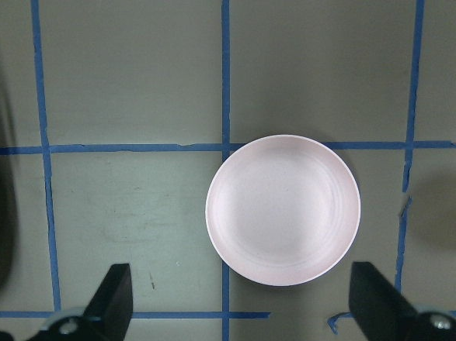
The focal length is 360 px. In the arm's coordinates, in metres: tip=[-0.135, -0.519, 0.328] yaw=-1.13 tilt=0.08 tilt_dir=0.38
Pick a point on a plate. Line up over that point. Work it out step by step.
Plate: pixel (283, 203)
Going straight down, the gripper lands at: (227, 184)
Offset right in the picture ≈ 0.074 m
Offset up in the picture ≈ -0.027 m
Picture right, in the arm's axes = (cos(yaw), sin(yaw)) = (cos(-1.13), sin(-1.13)) = (0.427, -0.904)
Picture up, in the arm's axes = (-sin(yaw), cos(yaw)) = (0.904, 0.427)
Move = offset right * picture right + offset up * picture up = 0.074 * (0.427, -0.904) + (-0.027) * (0.904, 0.427) = (0.007, -0.078) m
Target = tip + move = (-0.135, -0.519) + (0.007, -0.078) = (-0.128, -0.597) m
Length of the move = sqrt(0.007^2 + (-0.078)^2) = 0.078 m
Lined up already (within 0.02 m)? 0.078 >= 0.02, so no
